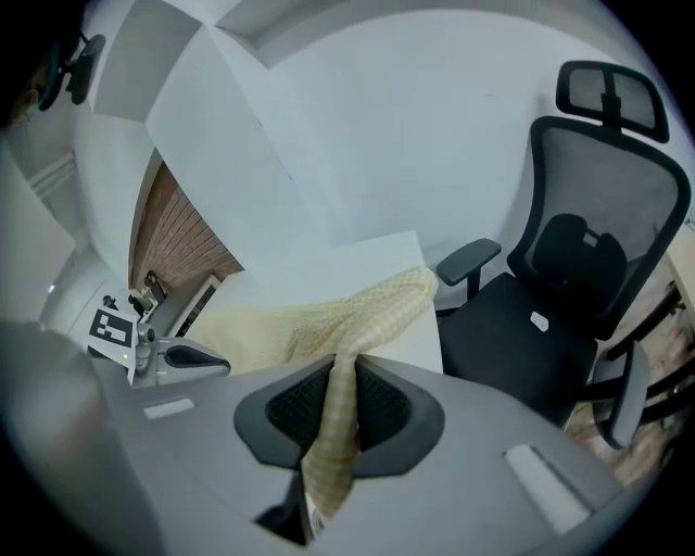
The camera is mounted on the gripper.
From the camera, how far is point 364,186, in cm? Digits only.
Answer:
49.8
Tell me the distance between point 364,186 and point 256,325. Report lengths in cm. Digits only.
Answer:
50.4
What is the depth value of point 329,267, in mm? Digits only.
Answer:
397
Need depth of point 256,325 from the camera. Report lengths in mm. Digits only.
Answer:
317
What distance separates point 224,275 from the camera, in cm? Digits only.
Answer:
103.4
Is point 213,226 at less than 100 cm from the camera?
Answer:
yes
